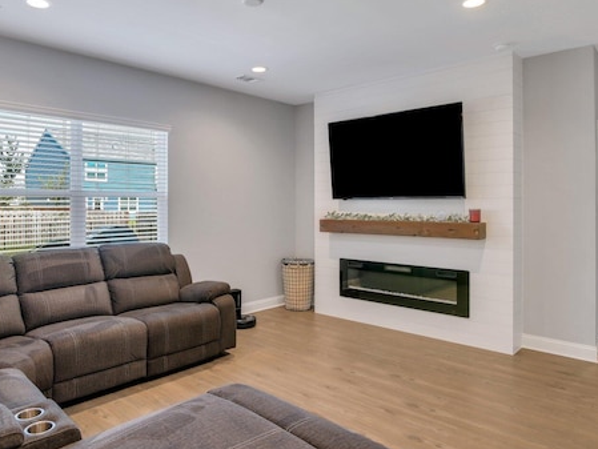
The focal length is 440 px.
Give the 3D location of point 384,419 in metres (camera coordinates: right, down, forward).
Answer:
(0.54, 1.25, 2.84)

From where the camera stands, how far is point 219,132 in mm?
5250

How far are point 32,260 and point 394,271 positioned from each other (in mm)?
3531

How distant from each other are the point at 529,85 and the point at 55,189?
447 centimetres

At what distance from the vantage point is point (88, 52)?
3980 millimetres

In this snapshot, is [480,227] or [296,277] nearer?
[480,227]

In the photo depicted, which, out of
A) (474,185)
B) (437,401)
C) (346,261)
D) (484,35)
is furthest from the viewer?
(346,261)

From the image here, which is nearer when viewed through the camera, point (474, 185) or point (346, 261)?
point (474, 185)

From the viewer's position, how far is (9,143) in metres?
3.63

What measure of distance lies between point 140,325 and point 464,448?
231cm

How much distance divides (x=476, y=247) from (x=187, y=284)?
2.82m

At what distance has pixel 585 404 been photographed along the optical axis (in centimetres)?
311

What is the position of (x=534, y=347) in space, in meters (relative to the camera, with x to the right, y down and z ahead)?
(2.22, 1.16, 4.29)

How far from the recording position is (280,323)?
16.9 feet

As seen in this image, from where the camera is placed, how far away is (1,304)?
9.91 feet

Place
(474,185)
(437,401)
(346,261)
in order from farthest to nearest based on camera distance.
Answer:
(346,261) > (474,185) > (437,401)

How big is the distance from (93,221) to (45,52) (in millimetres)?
1557

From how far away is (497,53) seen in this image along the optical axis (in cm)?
415

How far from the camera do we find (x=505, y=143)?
420 centimetres

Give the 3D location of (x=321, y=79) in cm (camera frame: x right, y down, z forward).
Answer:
(24, -160, 494)

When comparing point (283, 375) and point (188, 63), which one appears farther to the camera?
point (188, 63)

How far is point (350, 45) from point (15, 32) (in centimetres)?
276

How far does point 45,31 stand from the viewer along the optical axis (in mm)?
3457
